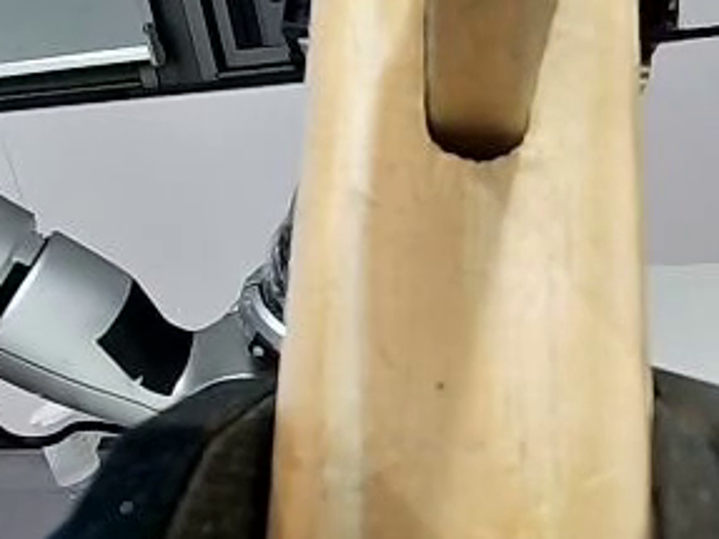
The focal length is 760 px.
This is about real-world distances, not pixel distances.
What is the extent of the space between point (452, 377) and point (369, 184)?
2.3 centimetres

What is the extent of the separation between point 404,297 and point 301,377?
14mm

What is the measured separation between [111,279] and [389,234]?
1.049ft

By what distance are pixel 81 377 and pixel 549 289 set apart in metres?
0.324

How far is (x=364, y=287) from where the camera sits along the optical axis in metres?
0.082

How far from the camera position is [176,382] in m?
0.385

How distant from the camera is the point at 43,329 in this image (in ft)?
1.175

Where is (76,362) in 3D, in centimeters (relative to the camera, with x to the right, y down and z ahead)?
(-12.5, 4.3, 36.5)

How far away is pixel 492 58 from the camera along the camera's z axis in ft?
0.255

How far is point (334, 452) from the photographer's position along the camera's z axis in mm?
77

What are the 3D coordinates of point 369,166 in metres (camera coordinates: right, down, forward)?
(0.001, -0.011, 0.086)

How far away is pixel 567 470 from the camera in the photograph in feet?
0.244

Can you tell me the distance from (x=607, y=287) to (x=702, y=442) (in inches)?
0.79

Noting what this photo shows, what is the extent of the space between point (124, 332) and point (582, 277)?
1.066ft

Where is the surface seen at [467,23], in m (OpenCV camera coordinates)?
(0.011, -0.024, 0.075)

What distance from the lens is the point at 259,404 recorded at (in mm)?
85

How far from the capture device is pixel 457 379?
7.8 centimetres

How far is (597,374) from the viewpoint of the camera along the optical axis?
77 millimetres
